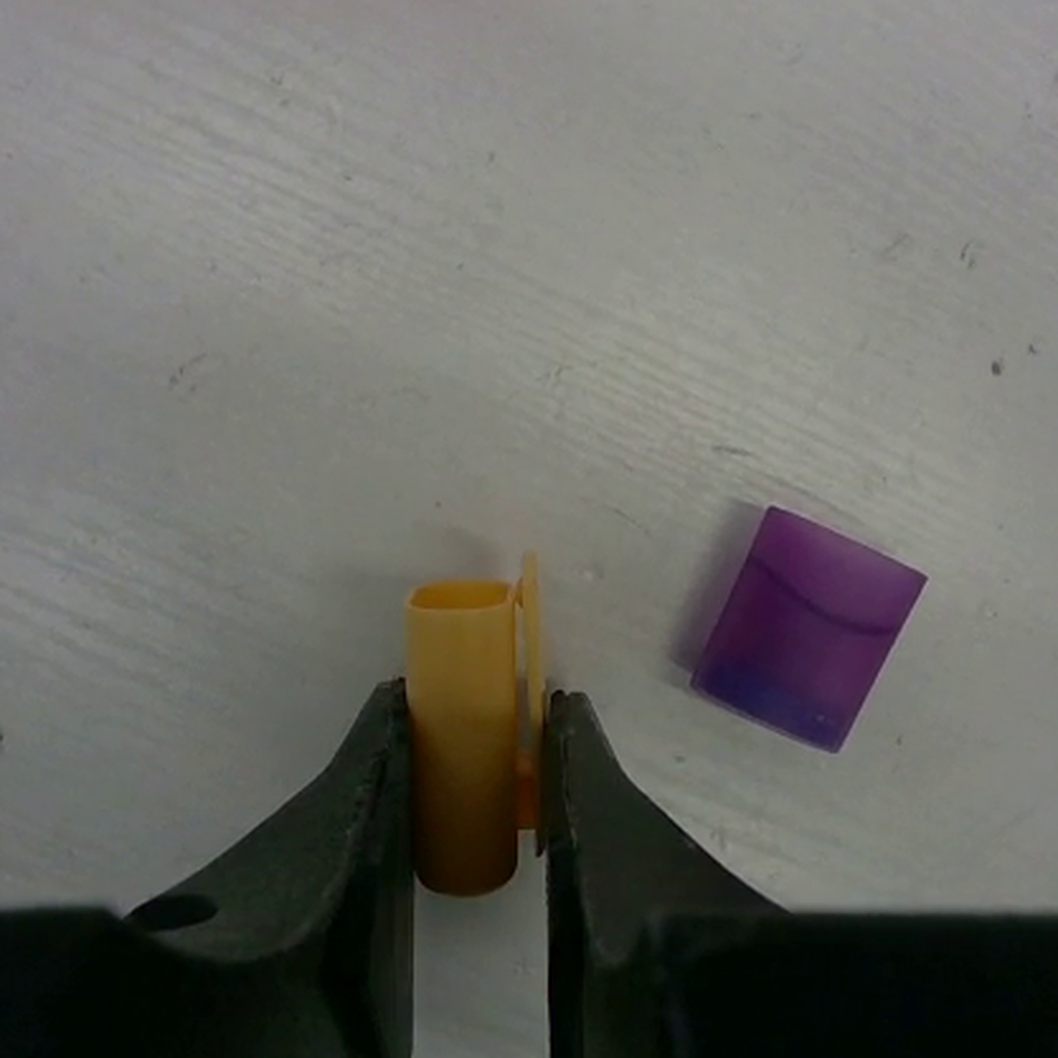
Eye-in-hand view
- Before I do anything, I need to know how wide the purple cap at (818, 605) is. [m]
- ~0.025 m.
